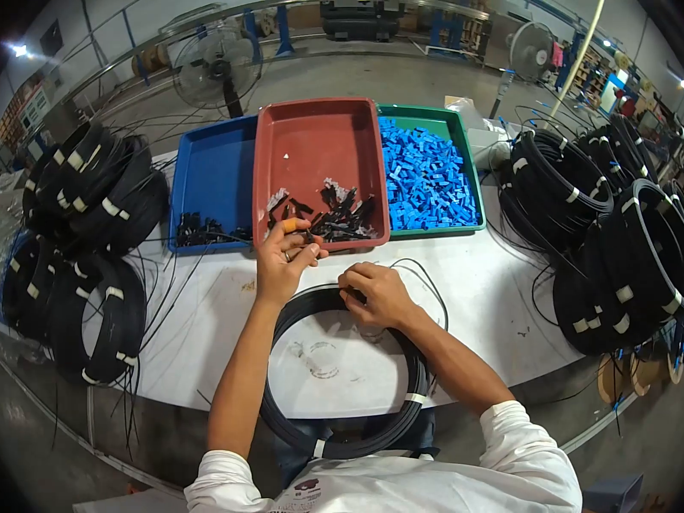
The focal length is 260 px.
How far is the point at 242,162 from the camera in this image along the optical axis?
584 millimetres

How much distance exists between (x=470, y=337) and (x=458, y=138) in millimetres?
463

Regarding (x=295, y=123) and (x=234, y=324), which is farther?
(x=295, y=123)

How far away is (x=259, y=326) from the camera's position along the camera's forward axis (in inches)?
13.45

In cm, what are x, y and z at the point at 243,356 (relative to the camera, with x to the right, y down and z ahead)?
(-13.6, 13.5, 32.4)

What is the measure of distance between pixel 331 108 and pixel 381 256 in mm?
376

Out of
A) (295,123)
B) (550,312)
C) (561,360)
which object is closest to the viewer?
(561,360)

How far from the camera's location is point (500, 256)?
0.513m

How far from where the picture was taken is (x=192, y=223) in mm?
537

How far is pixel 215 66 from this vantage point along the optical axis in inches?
29.88

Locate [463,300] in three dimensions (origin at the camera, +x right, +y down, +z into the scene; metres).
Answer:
(0.238, 0.087, 0.474)

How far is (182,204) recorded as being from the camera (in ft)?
1.782

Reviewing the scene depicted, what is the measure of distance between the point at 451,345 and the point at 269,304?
27.5cm

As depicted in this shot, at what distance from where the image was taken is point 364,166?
55.6cm

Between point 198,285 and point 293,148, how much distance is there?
36.7 cm

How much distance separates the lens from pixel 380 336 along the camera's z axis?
17.37 inches

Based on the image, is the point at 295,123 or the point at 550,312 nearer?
the point at 550,312

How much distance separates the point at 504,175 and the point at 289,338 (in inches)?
24.82

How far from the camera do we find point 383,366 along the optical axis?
0.420m

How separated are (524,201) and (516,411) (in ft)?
1.445

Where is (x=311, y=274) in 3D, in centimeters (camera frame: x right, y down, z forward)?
(-5.8, 3.4, 50.2)

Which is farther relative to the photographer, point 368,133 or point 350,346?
point 368,133

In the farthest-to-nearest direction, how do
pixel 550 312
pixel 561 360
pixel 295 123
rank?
pixel 295 123, pixel 550 312, pixel 561 360
